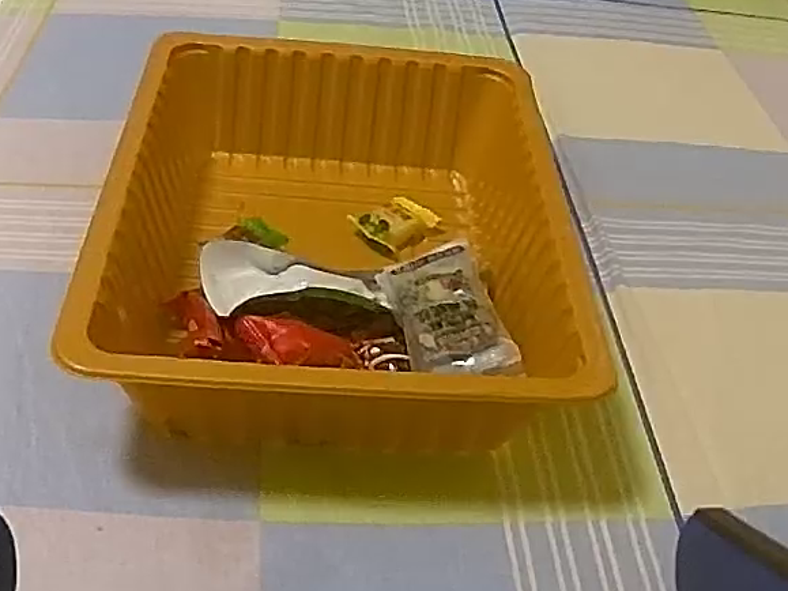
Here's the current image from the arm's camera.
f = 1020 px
The position of the silver packet near (241,270), relative to the orange plastic tray near (157,168) in the camera's left/right, up/down and forward/back directions, is 4.7 cm to the right, 5.1 cm down and 4.0 cm back.
Which way the silver packet moves to reach the yellow candy, left or right in the image: right.
